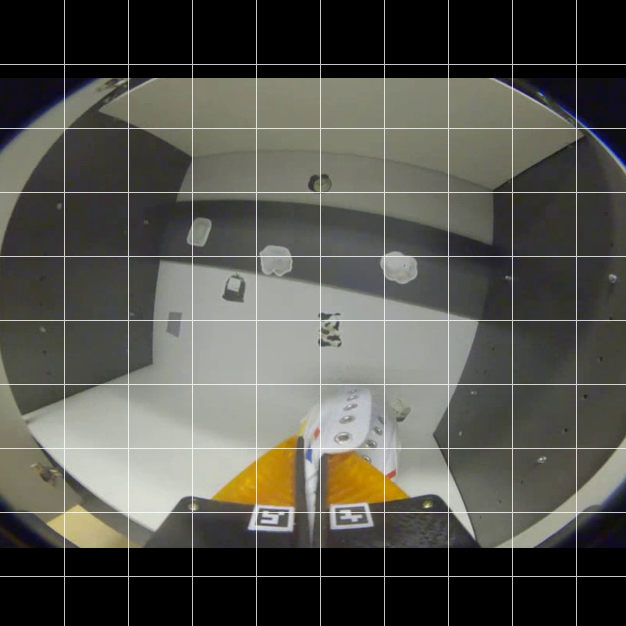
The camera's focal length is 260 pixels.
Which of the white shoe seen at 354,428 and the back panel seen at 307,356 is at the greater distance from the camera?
back panel
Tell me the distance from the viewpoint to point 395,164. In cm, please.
28.4
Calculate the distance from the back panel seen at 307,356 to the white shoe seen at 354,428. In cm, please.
21.5
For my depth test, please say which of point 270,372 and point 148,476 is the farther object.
point 270,372
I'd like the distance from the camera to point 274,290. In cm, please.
33.3
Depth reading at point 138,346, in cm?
34.4
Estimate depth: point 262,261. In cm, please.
32.9
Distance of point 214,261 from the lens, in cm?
33.9
